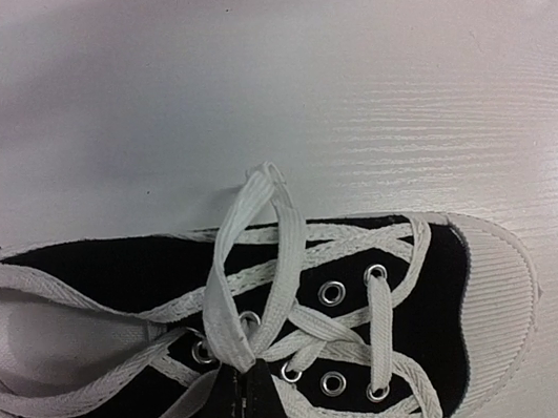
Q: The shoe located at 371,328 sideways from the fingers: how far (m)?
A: right: 0.040
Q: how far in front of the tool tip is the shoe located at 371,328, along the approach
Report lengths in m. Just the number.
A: 0.013
